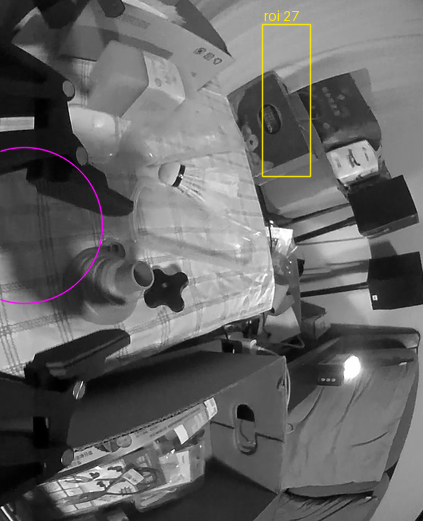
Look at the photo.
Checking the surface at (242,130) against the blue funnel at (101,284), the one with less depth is the blue funnel at (101,284).
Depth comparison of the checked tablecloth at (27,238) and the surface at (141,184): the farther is the surface at (141,184).
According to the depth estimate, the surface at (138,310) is 0.208 meters from the camera.
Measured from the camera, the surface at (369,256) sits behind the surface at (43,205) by 0.732 meters.
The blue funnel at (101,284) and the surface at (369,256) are 1.063 meters apart.
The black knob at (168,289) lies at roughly 0.212 meters from the camera.
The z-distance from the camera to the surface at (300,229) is 1.053 meters.
